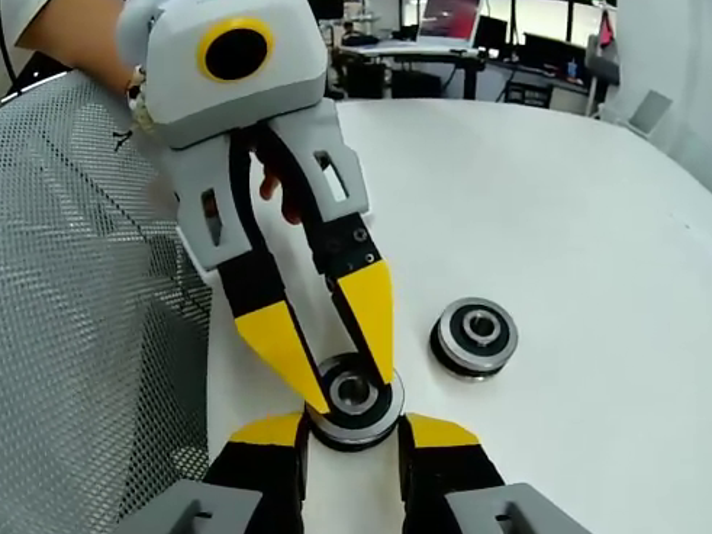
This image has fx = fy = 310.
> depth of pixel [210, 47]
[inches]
approx. 2.7 in
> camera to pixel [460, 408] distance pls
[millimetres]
approx. 128 mm
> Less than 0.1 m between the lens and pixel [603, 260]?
nope
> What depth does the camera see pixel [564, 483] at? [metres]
approx. 0.091 m
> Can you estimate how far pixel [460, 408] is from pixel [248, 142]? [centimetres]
approx. 16.2 cm
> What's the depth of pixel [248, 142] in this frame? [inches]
approx. 5.2 in
